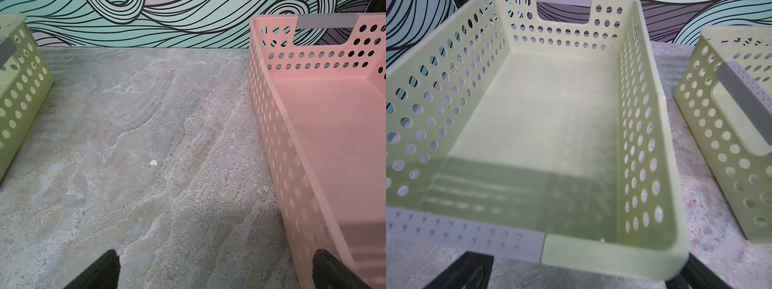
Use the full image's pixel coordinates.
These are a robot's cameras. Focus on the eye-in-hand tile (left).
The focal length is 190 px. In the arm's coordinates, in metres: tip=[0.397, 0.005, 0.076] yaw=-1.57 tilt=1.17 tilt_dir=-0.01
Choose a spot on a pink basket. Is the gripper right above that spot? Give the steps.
Pink basket: at (366, 159)
Going straight down, the gripper lands at: (211, 287)
Gap right in the image: about 0.169 m
Gap up in the image: about 0.112 m
Image right, in the arm's axes = (cos(yaw), sin(yaw)) = (cos(-1.57), sin(-1.57)) = (0.001, -1.000)
Image up, in the arm's axes = (-sin(yaw), cos(yaw)) = (1.000, 0.001)
Move = gap right * image right + gap up * image up = 0.169 * (0.001, -1.000) + 0.112 * (1.000, 0.001) = (0.112, -0.169) m
Target = tip + move = (0.397, 0.005) + (0.112, -0.169) = (0.509, -0.164) m
Distance to move = sqrt(0.112^2 + (-0.169)^2) = 0.203 m
Lined up (within 0.02 m)? 0.203 >= 0.02, so no
